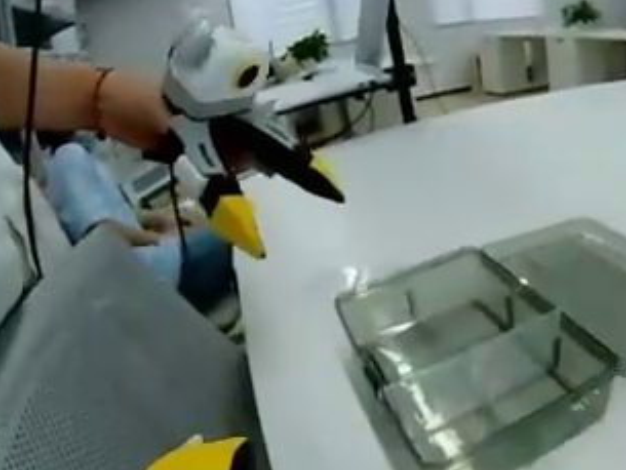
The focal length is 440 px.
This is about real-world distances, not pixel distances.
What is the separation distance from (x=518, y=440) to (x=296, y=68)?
3.350m

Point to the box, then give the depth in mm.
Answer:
(481, 358), 215 mm

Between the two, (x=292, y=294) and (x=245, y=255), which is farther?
(x=245, y=255)

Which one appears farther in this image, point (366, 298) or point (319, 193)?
point (319, 193)

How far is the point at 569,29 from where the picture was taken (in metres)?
3.353

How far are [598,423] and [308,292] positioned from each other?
0.280 meters

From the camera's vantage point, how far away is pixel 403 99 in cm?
108.4

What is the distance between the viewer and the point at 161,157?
0.385m

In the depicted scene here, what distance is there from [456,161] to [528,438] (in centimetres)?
51.7

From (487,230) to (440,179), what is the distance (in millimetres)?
173

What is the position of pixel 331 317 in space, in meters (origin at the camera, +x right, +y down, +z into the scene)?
(0.014, 0.069, 0.367)

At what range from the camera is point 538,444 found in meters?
0.177

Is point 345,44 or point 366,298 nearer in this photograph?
point 366,298

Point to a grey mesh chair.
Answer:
[62, 411]

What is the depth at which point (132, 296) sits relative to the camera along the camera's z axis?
0.960 ft

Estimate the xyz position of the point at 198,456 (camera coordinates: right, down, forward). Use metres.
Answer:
(-0.047, 0.077, 0.140)

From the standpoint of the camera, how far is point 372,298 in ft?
1.006

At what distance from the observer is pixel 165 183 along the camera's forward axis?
276.6 cm

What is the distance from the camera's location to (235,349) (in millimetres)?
362
